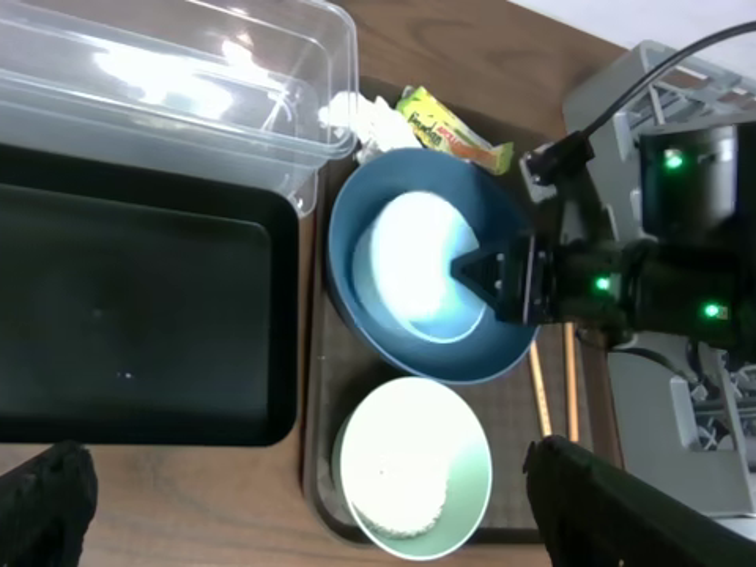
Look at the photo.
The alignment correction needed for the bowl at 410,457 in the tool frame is 78mm right and 216mm down.
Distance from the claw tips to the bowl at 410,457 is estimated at 317mm.
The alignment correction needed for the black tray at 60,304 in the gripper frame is 169mm left and 94mm down.
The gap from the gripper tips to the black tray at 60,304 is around 305mm.
